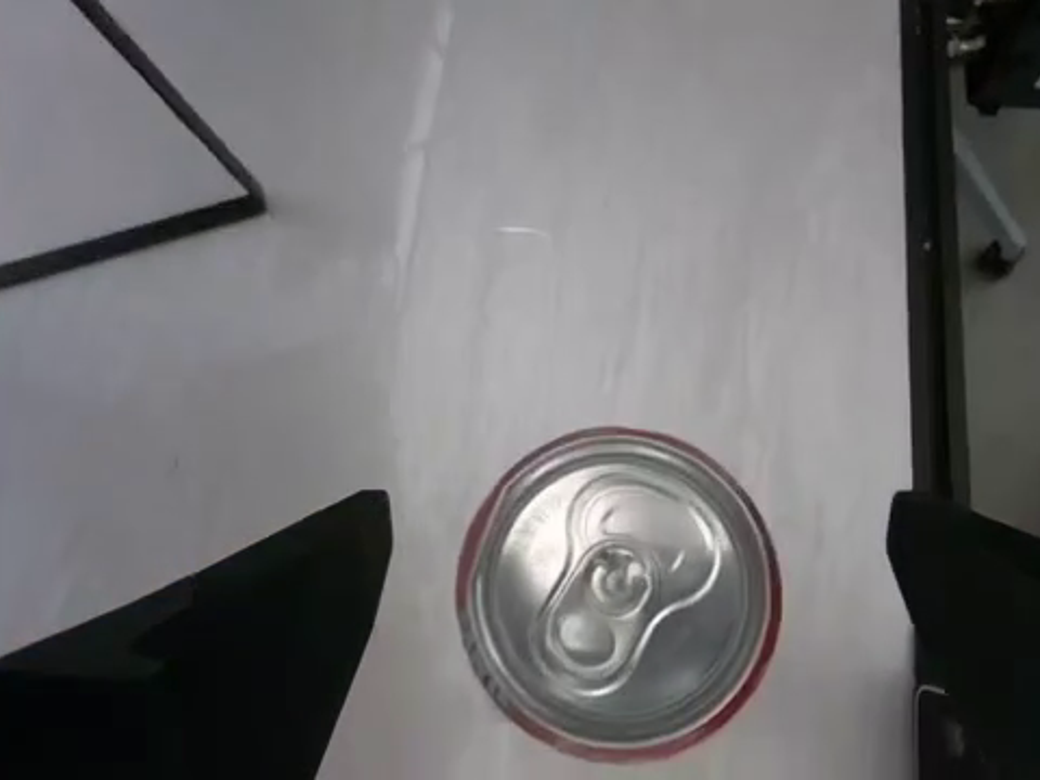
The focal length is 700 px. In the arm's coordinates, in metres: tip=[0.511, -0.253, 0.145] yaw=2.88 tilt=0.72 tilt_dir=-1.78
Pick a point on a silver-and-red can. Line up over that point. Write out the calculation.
Silver-and-red can: at (618, 575)
Spot straight below the gripper: (619, 599)
Offset right in the picture ~ 0.000 m
Offset up in the picture ~ 0.008 m
Picture right, in the arm's axes = (cos(yaw), sin(yaw)) = (cos(2.88), sin(2.88)) = (-0.966, 0.259)
Picture up, in the arm's axes = (-sin(yaw), cos(yaw)) = (-0.259, -0.966)
Move = offset right * picture right + offset up * picture up = 0.000 * (-0.966, 0.259) + 0.008 * (-0.259, -0.966) = (-0.002, -0.008) m
New position = tip + move = (0.511, -0.253) + (-0.002, -0.008) = (0.509, -0.261) m
Length of the move = sqrt((-0.002)**2 + (-0.008)**2) = 0.008 m
Lined up to begin with (within 0.02 m)? 0.008 < 0.02, so yes
